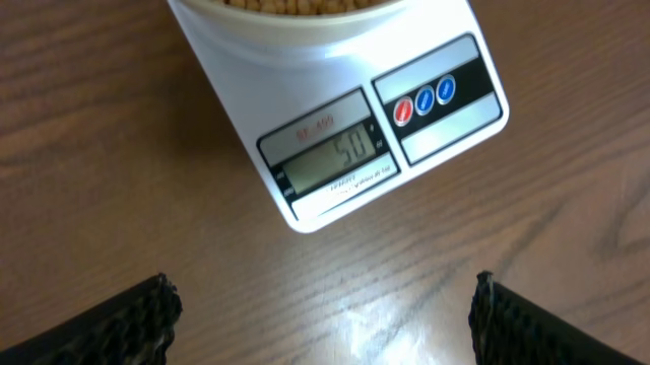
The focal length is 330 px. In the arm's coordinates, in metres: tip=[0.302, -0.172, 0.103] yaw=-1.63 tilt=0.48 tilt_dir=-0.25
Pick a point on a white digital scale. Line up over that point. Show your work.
White digital scale: at (358, 111)
Going straight down, the gripper lands at: (307, 240)
Offset right in the picture: about 0.027 m
Offset up in the picture: about 0.077 m
Picture right, in the arm's axes = (cos(yaw), sin(yaw)) = (cos(-1.63), sin(-1.63)) = (-0.059, -0.998)
Picture up, in the arm's axes = (-sin(yaw), cos(yaw)) = (0.998, -0.059)
Move = offset right * picture right + offset up * picture up = 0.027 * (-0.059, -0.998) + 0.077 * (0.998, -0.059) = (0.075, -0.031) m
Goal = tip + move = (0.302, -0.172) + (0.075, -0.031) = (0.377, -0.203) m
Length of the move = sqrt(0.075^2 + (-0.031)^2) = 0.081 m
Lined up before the move (within 0.02 m)? 0.081 >= 0.02, so no
